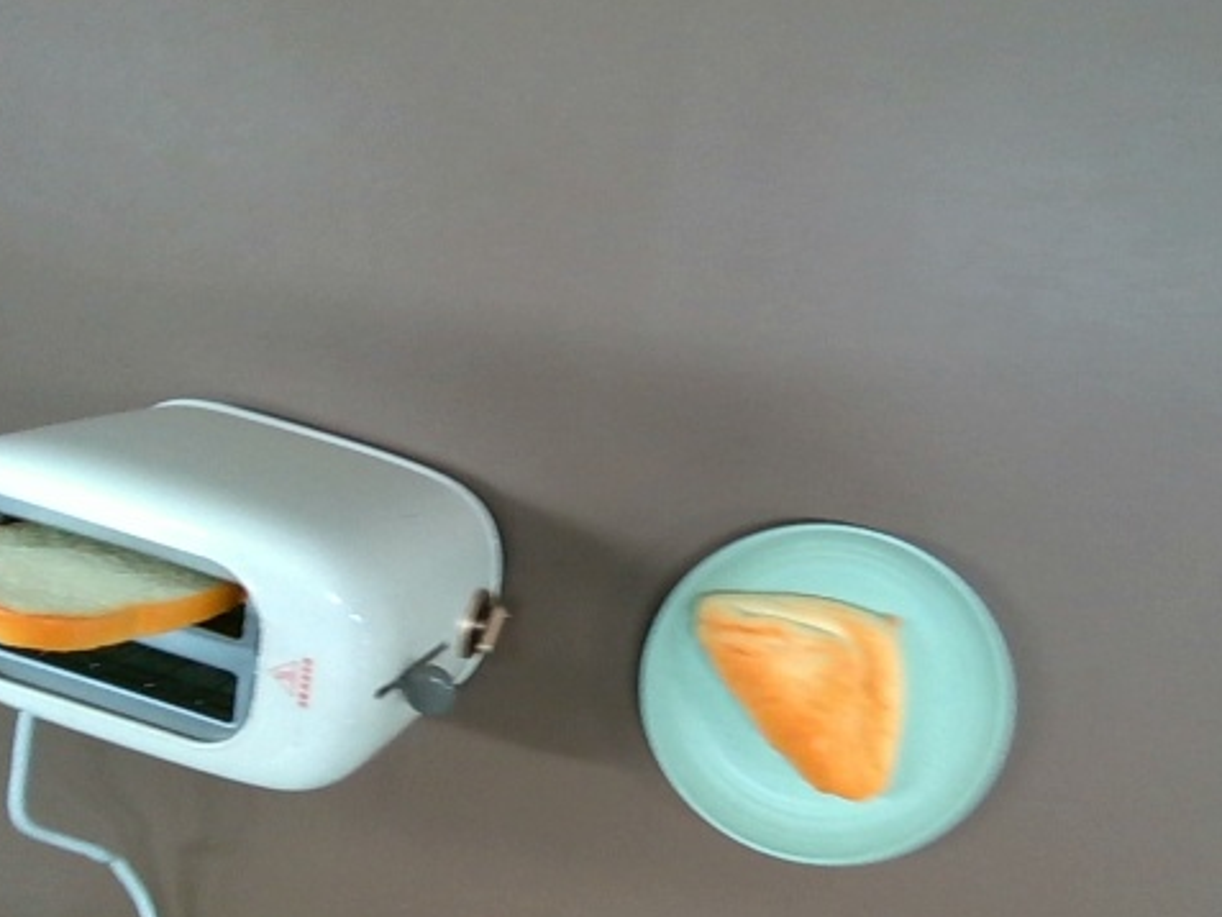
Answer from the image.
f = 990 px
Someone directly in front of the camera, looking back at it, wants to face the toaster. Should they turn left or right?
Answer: right
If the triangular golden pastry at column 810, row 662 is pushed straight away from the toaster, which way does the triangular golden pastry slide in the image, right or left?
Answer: right
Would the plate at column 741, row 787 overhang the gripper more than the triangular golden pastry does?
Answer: yes
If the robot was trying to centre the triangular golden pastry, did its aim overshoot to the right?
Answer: no
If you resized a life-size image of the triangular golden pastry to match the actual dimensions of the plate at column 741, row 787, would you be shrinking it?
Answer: no
